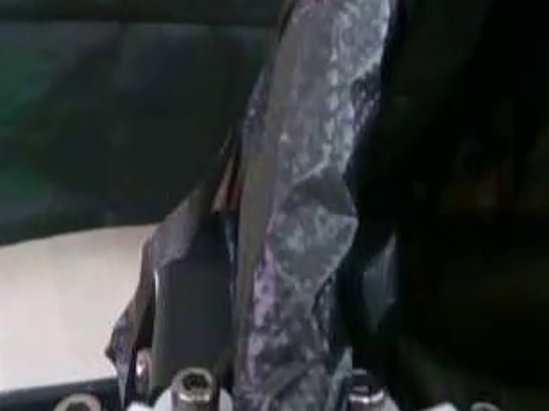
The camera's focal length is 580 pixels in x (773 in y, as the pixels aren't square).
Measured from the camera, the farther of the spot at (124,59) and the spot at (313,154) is the spot at (124,59).
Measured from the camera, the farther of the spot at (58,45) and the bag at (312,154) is the spot at (58,45).
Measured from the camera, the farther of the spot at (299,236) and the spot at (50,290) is the spot at (50,290).
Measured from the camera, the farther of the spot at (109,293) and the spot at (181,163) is the spot at (109,293).
